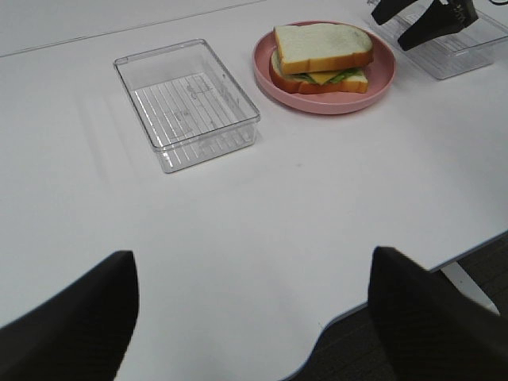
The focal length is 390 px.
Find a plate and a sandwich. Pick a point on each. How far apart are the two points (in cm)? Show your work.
Plate: pixel (379, 71), depth ~ 58.5 cm
Sandwich: pixel (321, 57), depth ~ 53.3 cm
Offset in the image plane ~ 9.5 cm
Depth offset = 58.5 - 53.3 = 5.2 cm
Straight-line distance = sqrt(offset in the image plane**2 + depth offset**2) = sqrt(9.5**2 + 5.2**2) = 10.8 cm
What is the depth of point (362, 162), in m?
0.486
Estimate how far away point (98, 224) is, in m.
0.421
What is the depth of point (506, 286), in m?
1.227
